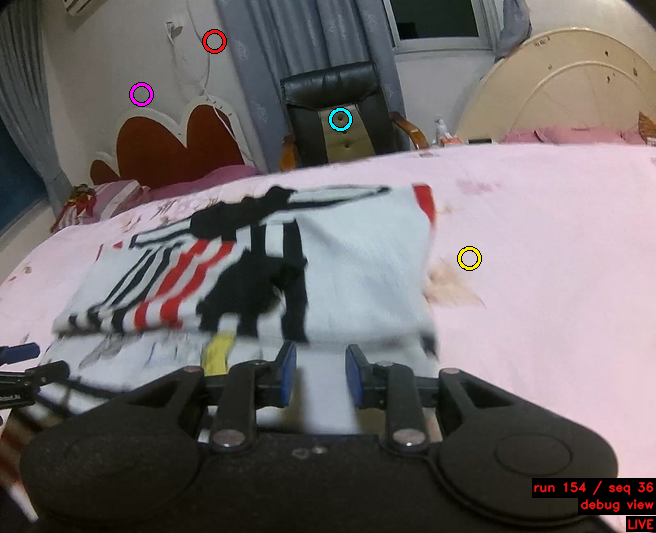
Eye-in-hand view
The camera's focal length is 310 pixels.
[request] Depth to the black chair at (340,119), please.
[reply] ~122.7 cm
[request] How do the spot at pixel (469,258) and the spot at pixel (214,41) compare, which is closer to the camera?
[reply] the spot at pixel (469,258)
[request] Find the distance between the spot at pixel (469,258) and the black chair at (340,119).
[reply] ~121.7 cm
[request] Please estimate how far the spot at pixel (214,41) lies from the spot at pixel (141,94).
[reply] ~62.5 cm
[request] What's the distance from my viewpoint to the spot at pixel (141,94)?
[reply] ~144.7 cm
